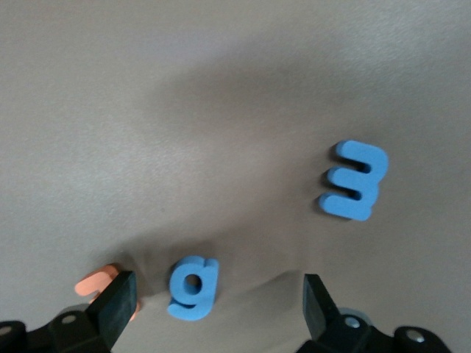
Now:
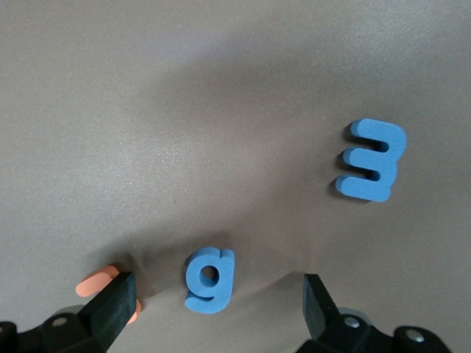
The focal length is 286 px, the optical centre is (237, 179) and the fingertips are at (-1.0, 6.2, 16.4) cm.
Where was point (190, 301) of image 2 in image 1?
[173, 308]
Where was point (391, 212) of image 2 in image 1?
[371, 230]
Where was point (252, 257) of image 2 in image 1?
[236, 267]
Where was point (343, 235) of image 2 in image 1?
[324, 250]
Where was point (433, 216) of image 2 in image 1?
[412, 236]
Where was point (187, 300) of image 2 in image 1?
[169, 306]
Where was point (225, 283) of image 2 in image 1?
[207, 292]
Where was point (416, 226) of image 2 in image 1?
[395, 245]
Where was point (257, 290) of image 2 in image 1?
[240, 298]
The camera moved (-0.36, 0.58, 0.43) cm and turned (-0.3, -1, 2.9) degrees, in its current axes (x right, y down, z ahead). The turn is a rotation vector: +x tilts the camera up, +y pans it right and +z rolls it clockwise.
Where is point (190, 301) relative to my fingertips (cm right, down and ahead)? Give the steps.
Match in image 1: (173, 308)
Lens distortion: small
With the camera's turn undone = (173, 308) rotated by (0.3, 1, -2.9) degrees = (185, 309)
Shift in y = 309 − 301 = 8 px, too small to triangulate
Depth ≈ 14.4 cm
Right of the camera = (x − centre x) × depth ÷ focal length = (190 − 237) × 14.4 ÷ 286 = -2.4 cm
Down from the camera = (y − centre y) × depth ÷ focal length = (301 − 179) × 14.4 ÷ 286 = 6.1 cm
From the fingertips = (right, down, depth) − fingertips = (-2.4, 6.1, 14.4) − (-1.0, 6.2, 16.4) = (-1.4, -0.1, -2.0) cm
Between the fingers? yes
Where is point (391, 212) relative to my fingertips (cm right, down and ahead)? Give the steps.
Match in image 1: (371, 230)
Lens distortion: small
With the camera's turn undone = (371, 230) rotated by (0.3, 1, -2.9) degrees = (379, 222)
Shift in x = 379 − 391 = -12 px
Pixels from centre = 379 − 237 = 142 px
Depth = (focal length × move right − pixels from centre × move ahead) ÷ shift = (286 × (-0.36) − 142 × 0.43) ÷ (-12) = (-102.96 − 61.06) ÷ (-12) = -164.02 ÷ (-12) = 13.7 cm
Right of the camera = (x − centre x) × depth ÷ focal length = (391 − 237) × 13.7 ÷ 286 = 7.4 cm
Down from the camera = (y − centre y) × depth ÷ focal length = (212 − 179) × 13.7 ÷ 286 = 1.6 cm
From the fingertips = (right, down, depth) − fingertips = (7.4, 1.6, 13.7) − (-1.0, 6.2, 16.4) = (8.4, -4.6, -2.7) cm
Between the fingers? no
